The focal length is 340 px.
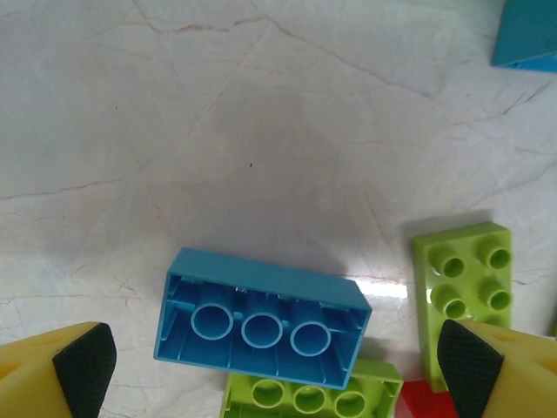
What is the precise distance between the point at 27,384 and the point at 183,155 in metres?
0.075

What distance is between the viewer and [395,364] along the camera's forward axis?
140 millimetres

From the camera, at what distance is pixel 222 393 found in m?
0.139

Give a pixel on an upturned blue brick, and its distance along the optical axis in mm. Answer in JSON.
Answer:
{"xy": [261, 318], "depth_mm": 114}

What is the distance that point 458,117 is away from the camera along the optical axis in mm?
116

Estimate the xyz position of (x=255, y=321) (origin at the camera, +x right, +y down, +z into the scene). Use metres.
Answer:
(-0.006, 0.037, 0.113)

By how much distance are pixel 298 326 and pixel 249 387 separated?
0.039 meters

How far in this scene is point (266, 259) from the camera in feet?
0.412

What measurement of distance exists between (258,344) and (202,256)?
3.5 centimetres

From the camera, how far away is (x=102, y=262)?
12.3cm

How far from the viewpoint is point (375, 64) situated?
11.1 centimetres

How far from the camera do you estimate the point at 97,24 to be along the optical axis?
104mm

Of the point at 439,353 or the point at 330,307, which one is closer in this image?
the point at 439,353

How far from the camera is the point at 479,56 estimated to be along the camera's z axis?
0.111 m

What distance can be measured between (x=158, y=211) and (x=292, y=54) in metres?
0.069

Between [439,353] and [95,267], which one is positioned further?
[95,267]

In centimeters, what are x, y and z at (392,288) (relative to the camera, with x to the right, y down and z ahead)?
(4.6, 3.0, 13.1)

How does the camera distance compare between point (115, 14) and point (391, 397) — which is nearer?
point (115, 14)
